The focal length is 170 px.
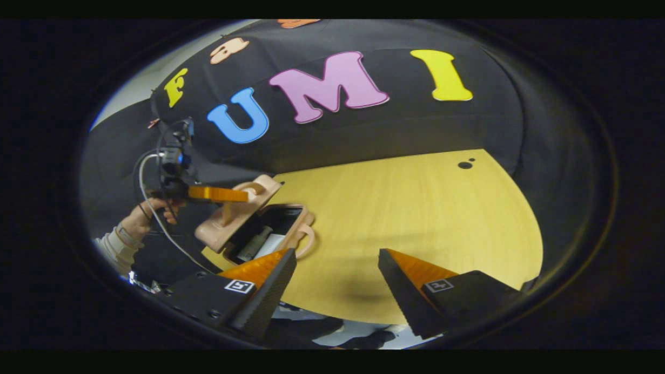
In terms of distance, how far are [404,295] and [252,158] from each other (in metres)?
0.920

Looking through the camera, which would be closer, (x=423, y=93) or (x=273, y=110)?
(x=423, y=93)

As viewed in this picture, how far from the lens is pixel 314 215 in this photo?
550 mm

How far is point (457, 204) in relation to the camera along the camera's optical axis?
13.76 inches

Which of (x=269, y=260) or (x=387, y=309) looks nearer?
(x=269, y=260)

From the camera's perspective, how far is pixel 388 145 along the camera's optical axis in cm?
62.7

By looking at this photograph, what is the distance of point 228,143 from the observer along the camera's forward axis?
0.721 m

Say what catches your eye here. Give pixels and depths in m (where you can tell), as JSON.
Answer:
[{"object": "bottle", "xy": [254, 244], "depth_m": 0.437}, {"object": "suitcase", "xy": [240, 219]}]

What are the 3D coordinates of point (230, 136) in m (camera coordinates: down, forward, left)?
(-0.320, 0.699, 0.539)

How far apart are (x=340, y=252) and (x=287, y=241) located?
0.144 meters

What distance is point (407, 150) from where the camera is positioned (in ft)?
2.029

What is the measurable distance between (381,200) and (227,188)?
89.7 cm

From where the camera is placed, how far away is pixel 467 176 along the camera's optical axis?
408 millimetres

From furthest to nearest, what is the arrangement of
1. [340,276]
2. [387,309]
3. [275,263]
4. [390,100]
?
[390,100], [340,276], [387,309], [275,263]

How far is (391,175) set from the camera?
0.575 metres

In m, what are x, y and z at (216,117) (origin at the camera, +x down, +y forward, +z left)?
(-0.429, 0.594, 0.604)

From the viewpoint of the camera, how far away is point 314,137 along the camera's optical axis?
672mm

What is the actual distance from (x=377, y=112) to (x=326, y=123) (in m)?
0.207
